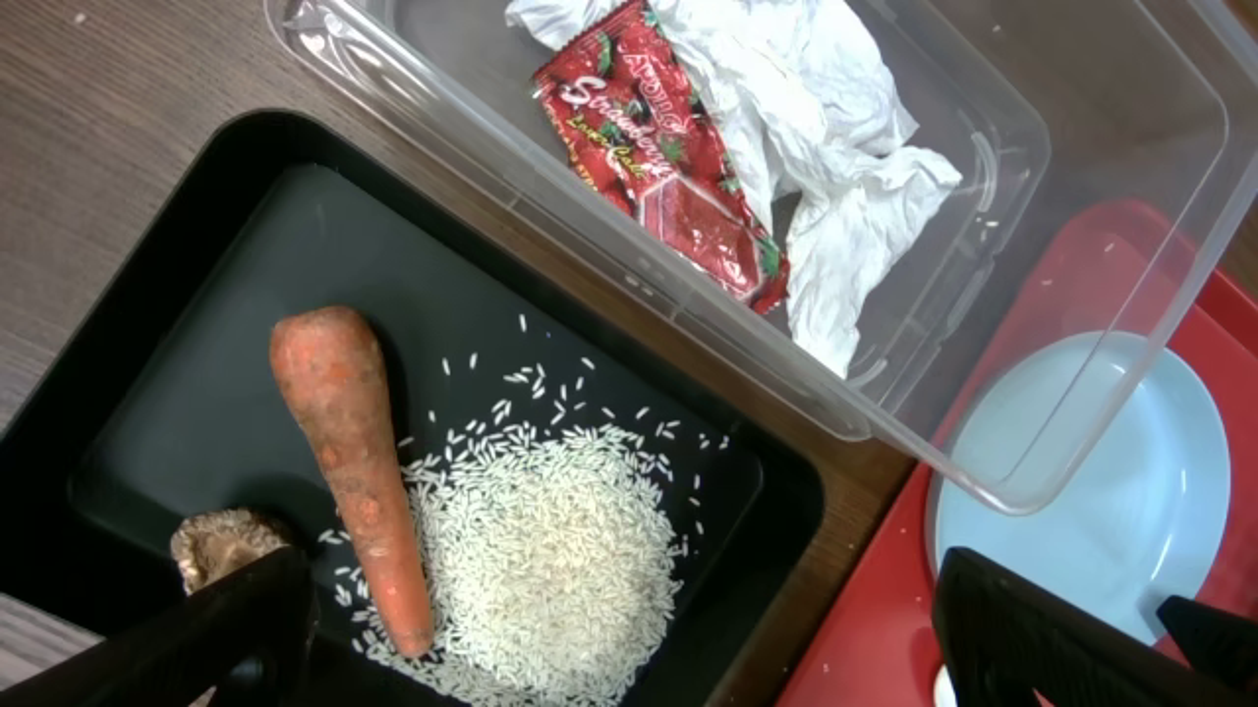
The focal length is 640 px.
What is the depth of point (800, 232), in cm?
28.0
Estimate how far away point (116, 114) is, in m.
0.234
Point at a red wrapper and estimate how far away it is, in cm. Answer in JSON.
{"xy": [657, 148], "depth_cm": 25.9}
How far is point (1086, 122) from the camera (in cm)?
28.6
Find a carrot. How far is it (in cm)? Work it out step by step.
Position in the image: (352, 470)
Opposite edges: (305, 313), (424, 579)
Size in the image = sqrt((424 - 305)^2 + (579 - 313)^2) = 291 px
Actual size ≈ 11.6 cm
Distance = focal length * actual size / size in the image = 640 * 11.6 / 291 = 25.5 cm
